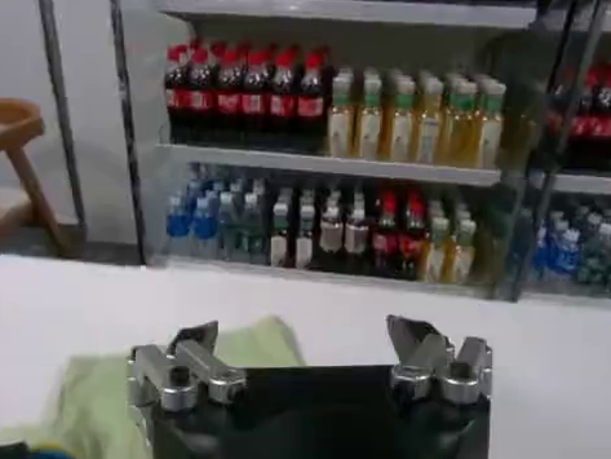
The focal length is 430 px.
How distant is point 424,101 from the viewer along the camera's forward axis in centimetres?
105.2

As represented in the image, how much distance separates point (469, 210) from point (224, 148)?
714 mm

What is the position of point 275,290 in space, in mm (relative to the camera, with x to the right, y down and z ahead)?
(-29, 58, 410)

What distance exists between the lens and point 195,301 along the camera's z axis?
385mm

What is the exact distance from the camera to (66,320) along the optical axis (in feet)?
1.150

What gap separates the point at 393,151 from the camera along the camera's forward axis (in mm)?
1091

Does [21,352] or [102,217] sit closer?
[21,352]

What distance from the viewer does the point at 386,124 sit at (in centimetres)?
109.1

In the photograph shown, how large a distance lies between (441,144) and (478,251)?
330 millimetres

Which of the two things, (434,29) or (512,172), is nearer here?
(512,172)

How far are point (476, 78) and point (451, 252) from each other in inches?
18.14

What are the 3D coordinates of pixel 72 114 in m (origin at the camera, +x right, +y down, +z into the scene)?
(-0.962, -0.474, 1.746)

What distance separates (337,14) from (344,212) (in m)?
0.498

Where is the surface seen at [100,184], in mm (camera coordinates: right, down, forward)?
(-908, -199, 1868)

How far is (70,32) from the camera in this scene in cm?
161.9

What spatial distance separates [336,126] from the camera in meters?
1.085

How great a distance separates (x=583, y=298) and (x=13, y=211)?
5.559 ft

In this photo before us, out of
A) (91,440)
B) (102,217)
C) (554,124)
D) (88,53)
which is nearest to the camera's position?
(91,440)

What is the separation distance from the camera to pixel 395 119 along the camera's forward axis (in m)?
1.063

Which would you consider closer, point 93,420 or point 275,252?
point 93,420

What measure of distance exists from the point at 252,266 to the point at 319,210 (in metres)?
0.254

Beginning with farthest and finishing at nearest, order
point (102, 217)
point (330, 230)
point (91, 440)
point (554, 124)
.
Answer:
1. point (102, 217)
2. point (330, 230)
3. point (554, 124)
4. point (91, 440)

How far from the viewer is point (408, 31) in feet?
4.279
